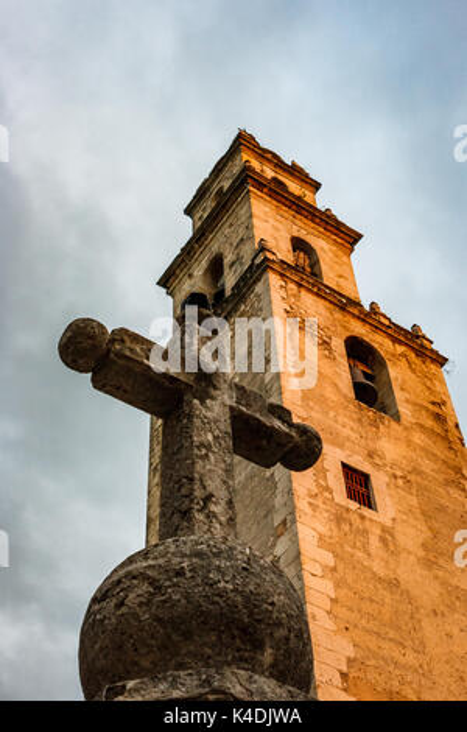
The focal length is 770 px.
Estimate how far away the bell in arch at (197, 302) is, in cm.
628.1
